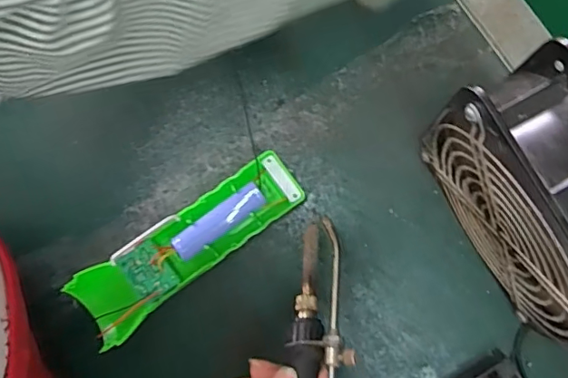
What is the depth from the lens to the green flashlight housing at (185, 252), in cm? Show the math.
Edges: (89, 315), (295, 181)
Real size across the line of sight ≈ 16.5 cm
Size in pixels = √((295 − 89)² + (315 − 181)²) = 246 px
Focal length ≈ 510 px
Depth = focal length × real size / size in pixels = 510 × 16.5 / 246 = 34.2 cm
